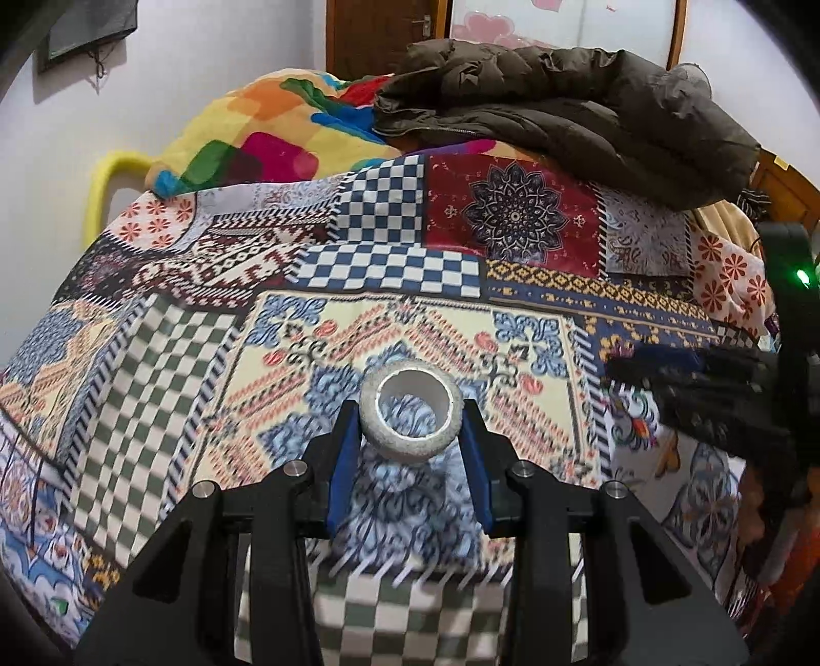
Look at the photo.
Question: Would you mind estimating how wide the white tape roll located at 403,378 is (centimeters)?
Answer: roughly 3.7 cm

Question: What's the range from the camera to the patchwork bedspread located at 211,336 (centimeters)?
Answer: roughly 19.9 cm

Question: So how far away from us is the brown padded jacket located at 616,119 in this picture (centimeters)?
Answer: roughly 23.1 cm

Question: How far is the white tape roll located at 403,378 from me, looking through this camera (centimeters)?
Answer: roughly 12.2 cm

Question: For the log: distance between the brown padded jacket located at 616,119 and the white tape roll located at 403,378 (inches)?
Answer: roughly 14.1 in

